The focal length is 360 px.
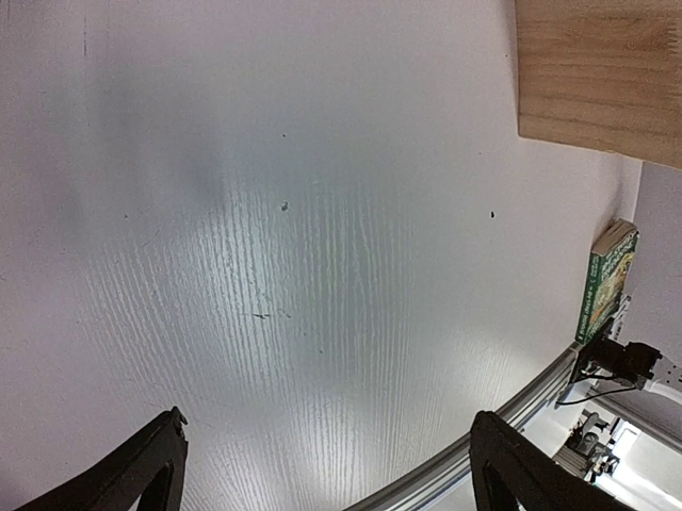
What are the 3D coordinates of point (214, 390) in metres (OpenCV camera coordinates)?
(-0.069, 0.083, 0.195)

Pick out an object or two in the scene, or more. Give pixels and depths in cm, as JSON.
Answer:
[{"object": "white table", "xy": [321, 213], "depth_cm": 19.7}, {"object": "green book", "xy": [607, 277], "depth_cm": 48.1}]

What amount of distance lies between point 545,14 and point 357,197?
21.8 centimetres

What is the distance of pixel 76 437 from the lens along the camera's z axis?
0.508 feet

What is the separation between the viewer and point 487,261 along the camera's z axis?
296mm

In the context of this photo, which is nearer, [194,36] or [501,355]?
[194,36]

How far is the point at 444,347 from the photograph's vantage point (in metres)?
0.301

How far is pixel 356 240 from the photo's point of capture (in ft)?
0.704

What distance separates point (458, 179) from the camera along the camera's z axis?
0.245m

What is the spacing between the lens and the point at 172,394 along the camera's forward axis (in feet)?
0.594

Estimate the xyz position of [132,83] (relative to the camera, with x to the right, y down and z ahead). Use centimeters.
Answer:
(-8.5, -7.1, 12.8)

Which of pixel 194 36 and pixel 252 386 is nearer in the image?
pixel 194 36

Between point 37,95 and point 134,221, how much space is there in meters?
0.074

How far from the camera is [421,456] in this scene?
359 mm

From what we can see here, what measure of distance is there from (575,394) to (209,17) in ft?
3.030

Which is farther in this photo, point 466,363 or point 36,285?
point 466,363

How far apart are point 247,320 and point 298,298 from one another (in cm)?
3.2

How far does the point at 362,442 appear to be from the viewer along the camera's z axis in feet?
0.943
